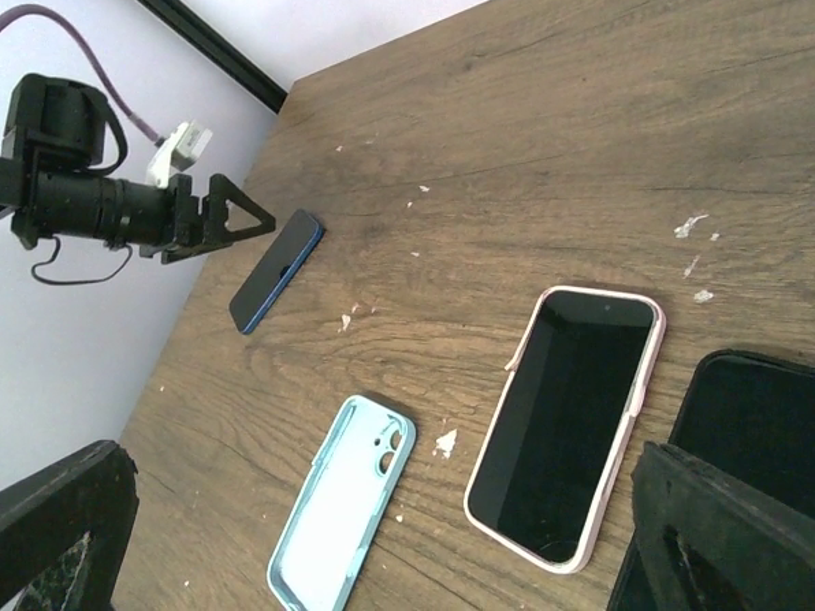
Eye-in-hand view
**Is the phone case @ (320, 550) on the gripper's right or left side?**
Left.

**Estimate how far from the lens the phone case @ (320, 550) is.**
37.8 centimetres.

**wrist cam: the phone case @ (320, 550) above or below the jaws' center line, how far**
Down by 26.1 centimetres.

